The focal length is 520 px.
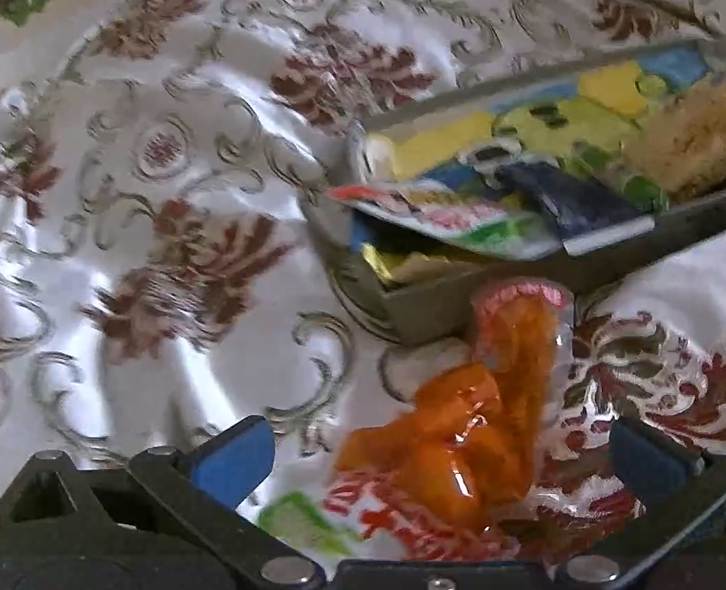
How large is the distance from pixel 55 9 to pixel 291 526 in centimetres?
103.5

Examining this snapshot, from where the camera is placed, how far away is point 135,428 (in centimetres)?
20.8

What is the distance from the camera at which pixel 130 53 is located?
0.522 metres

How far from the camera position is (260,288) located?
0.279 meters

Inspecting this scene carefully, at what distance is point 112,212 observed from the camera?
0.404m

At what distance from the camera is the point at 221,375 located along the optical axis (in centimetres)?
22.8

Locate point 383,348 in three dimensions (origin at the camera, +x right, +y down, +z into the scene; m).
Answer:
(0.009, 0.025, 0.244)

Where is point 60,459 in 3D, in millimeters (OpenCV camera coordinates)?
(-60, 31, 84)

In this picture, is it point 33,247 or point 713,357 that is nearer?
point 713,357

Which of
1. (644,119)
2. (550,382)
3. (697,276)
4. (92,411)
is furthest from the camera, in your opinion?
(644,119)

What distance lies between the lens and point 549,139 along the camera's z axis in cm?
37.2

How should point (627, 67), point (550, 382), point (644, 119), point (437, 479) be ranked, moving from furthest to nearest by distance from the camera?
point (627, 67) > point (644, 119) > point (550, 382) > point (437, 479)

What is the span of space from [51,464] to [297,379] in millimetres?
147

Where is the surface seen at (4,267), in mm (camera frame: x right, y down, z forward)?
(-250, -19, 296)

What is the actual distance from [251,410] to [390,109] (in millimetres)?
314

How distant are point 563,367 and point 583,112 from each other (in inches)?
11.65

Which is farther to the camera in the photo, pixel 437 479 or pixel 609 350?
pixel 609 350

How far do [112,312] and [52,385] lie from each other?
9.5 cm

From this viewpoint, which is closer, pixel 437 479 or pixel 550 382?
pixel 437 479

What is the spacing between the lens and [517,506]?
0.505 feet

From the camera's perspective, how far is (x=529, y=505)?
0.155 metres

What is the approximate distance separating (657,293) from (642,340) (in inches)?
1.05

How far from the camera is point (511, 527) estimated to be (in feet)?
0.490
